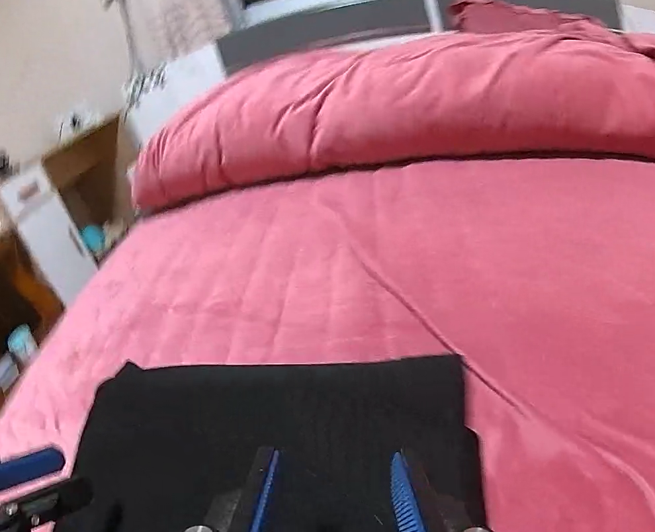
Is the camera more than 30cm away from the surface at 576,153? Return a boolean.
true
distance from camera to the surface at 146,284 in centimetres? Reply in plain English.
53.7cm, roughly.
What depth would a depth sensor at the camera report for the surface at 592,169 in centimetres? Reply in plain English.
Maybe 52.0cm.
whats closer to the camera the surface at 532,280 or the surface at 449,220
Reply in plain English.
The surface at 532,280 sits closer.
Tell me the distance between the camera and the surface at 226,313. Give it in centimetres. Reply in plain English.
41.6cm.
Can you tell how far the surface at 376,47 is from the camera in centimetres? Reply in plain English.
I'd say 158.7cm.
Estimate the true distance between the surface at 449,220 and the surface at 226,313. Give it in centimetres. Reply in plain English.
It's about 27.3cm.
